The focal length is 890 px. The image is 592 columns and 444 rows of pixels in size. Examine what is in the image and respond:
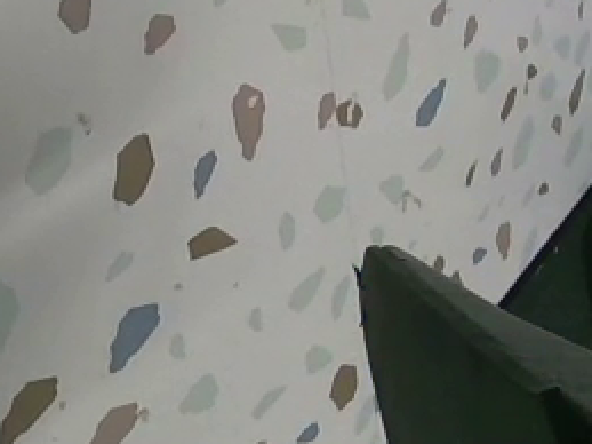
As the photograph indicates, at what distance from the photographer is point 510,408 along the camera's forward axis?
3.78 inches

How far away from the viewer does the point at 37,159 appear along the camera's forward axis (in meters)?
0.17

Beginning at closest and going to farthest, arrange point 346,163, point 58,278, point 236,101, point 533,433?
1. point 533,433
2. point 58,278
3. point 236,101
4. point 346,163

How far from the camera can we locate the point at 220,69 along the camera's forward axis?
0.21 metres

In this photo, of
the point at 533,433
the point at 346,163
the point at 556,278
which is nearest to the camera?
the point at 533,433

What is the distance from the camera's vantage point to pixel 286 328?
0.883 feet

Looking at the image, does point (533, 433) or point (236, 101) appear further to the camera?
point (236, 101)

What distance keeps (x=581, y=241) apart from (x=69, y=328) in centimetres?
31.9

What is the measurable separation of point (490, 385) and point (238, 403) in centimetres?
16.9

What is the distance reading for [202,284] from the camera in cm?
23.0

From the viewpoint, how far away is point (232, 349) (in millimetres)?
249

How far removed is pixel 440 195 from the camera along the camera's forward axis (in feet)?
1.06

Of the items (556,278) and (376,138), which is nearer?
(376,138)

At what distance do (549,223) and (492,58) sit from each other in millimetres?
122

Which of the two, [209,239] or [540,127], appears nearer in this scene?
[209,239]

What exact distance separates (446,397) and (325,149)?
5.87 inches

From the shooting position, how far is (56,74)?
16.9cm

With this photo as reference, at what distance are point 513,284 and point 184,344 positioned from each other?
222mm

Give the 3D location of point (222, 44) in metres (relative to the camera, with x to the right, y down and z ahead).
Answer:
(-0.017, -0.042, 0.207)

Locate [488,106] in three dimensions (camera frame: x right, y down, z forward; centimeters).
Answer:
(6.8, -4.2, 33.4)

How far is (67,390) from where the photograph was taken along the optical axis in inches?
7.93

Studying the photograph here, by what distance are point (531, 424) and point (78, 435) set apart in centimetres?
14.2

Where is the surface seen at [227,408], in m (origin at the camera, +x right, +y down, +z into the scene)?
(-0.020, 0.052, 0.257)
